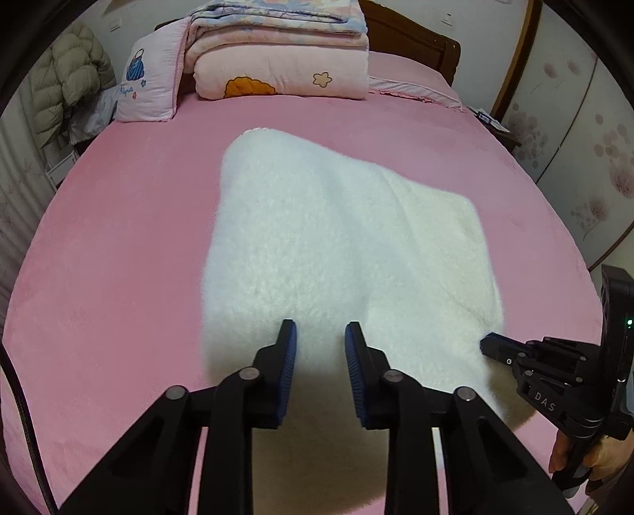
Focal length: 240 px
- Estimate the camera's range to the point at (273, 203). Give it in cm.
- The camera is 18.4 cm from the point at (273, 203).
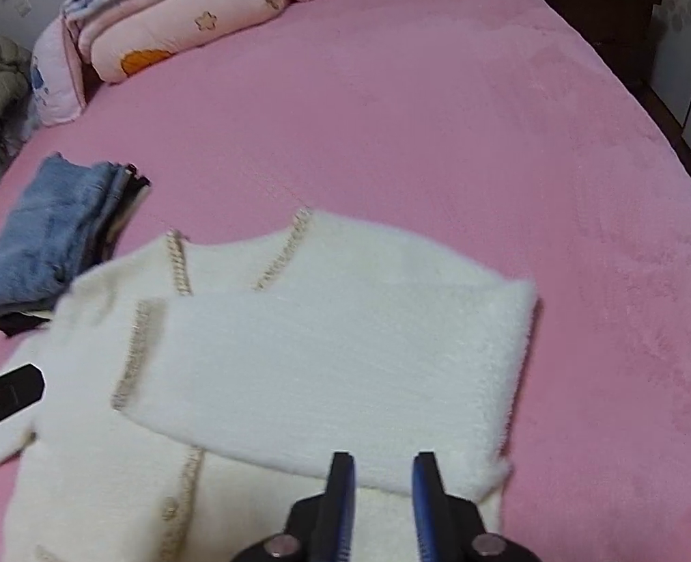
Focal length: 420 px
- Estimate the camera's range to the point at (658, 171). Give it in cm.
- The camera is 39.8 cm from the point at (658, 171).
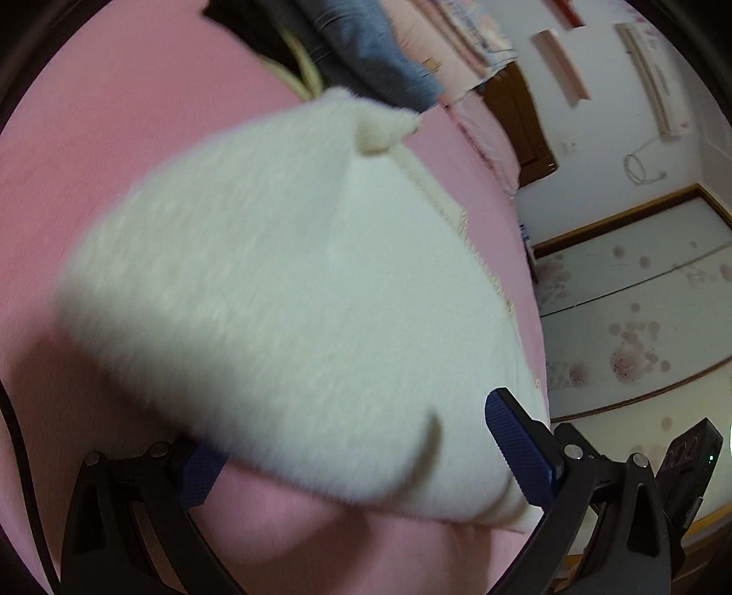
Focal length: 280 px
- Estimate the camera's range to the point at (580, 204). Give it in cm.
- The camera is 151.5 cm from the point at (580, 204).
